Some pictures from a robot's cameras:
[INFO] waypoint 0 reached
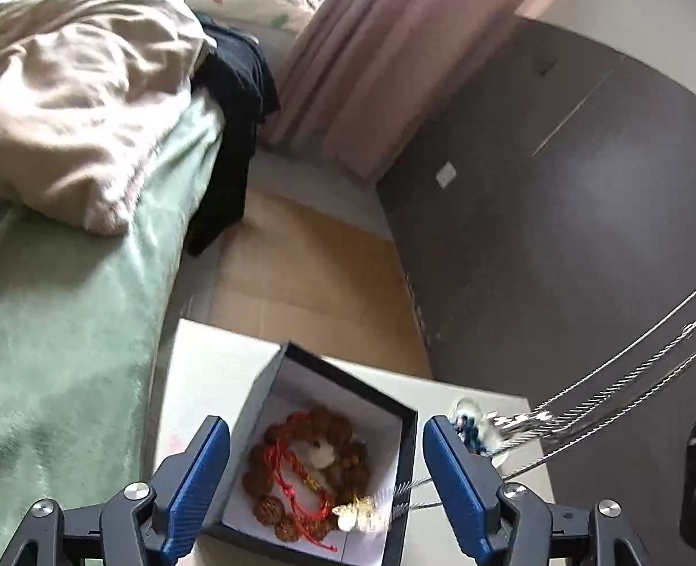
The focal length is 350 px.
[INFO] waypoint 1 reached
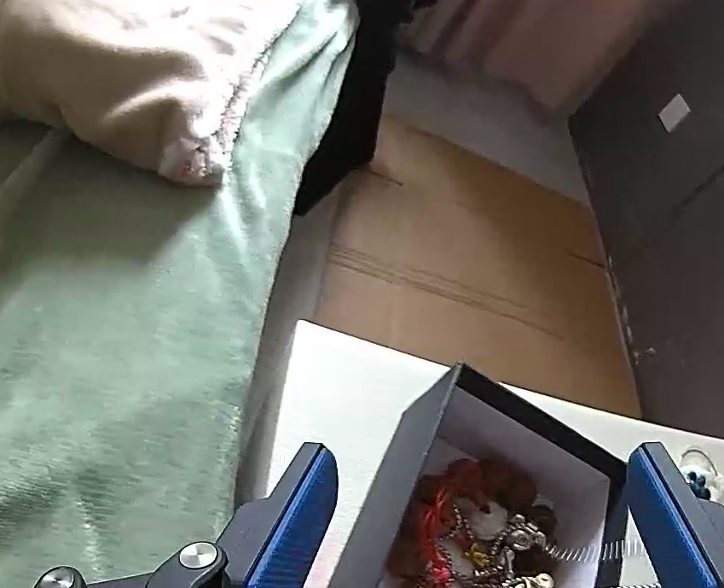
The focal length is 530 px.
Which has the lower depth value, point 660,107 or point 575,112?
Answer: point 660,107
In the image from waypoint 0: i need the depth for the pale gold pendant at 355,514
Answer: approximately 0.180 m
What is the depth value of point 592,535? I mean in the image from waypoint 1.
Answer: approximately 0.206 m
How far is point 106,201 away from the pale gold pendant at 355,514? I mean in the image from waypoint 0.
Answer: approximately 0.284 m
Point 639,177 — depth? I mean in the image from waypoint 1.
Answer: approximately 1.173 m
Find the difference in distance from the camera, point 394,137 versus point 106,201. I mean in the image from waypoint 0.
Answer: approximately 1.254 m
